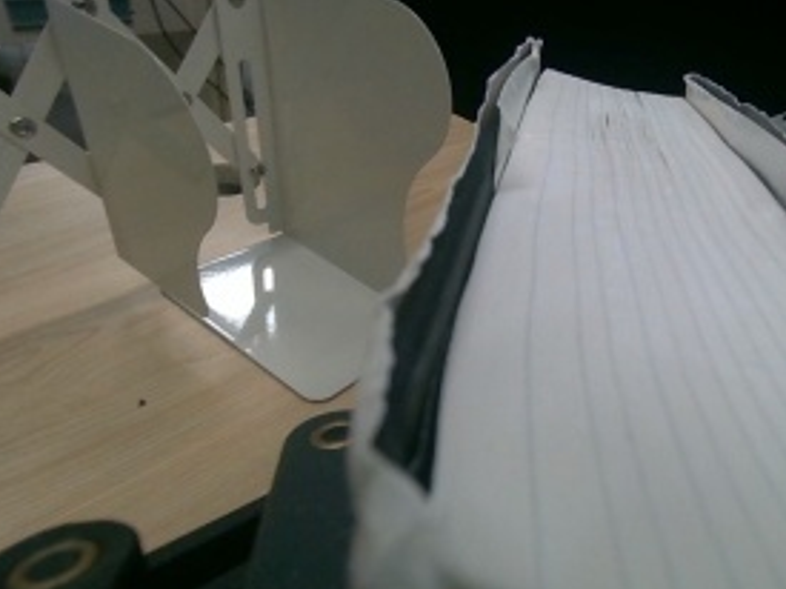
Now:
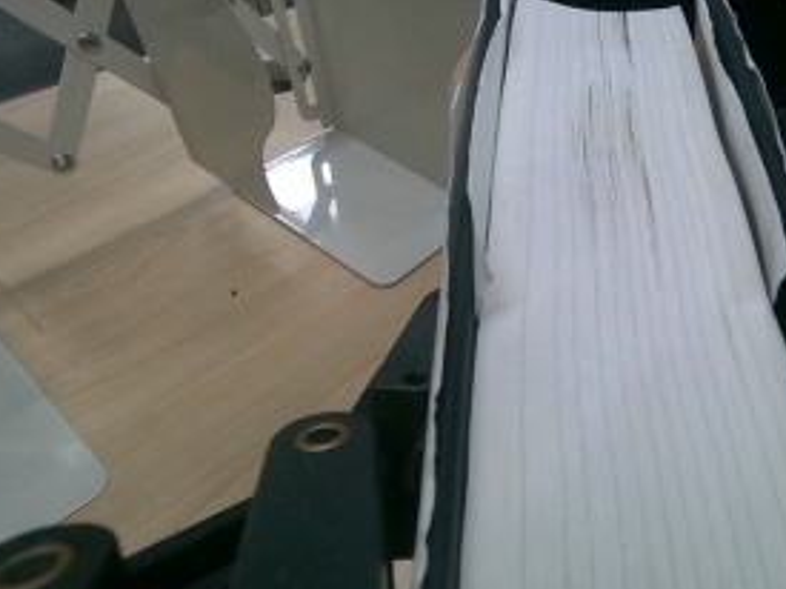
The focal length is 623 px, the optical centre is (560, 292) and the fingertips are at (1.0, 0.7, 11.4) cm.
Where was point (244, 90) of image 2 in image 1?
[188, 188]
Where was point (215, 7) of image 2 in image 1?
[170, 104]
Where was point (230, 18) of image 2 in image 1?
[183, 116]
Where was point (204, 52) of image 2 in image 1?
[150, 148]
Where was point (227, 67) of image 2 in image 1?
[173, 164]
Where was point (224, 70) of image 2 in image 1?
[169, 167]
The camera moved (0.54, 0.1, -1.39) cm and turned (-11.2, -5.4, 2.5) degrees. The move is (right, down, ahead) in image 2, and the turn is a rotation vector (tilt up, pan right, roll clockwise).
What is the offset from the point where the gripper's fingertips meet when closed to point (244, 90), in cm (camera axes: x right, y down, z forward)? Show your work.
In image 1: (188, 188)
Lens distortion: small, but the parallax is too slight for a reliable depth
Depth ~ 27.9 cm
Right of the camera ~ -14.3 cm
Down from the camera ~ -9.1 cm
From the fingertips = (right, down, depth) - fingertips = (-14.3, -9.1, 27.9) - (1.0, 0.7, 11.4) = (-15.3, -9.8, 16.5) cm
Between the fingers? no
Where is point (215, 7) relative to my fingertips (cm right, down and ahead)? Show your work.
In image 1: (170, 104)
Lens distortion: small, but the parallax is too slight for a reliable depth
Depth ~ 25.2 cm
Right of the camera ~ -14.1 cm
Down from the camera ~ -11.7 cm
From the fingertips = (right, down, depth) - fingertips = (-14.1, -11.7, 25.2) - (1.0, 0.7, 11.4) = (-15.1, -12.4, 13.8) cm
Between the fingers? no
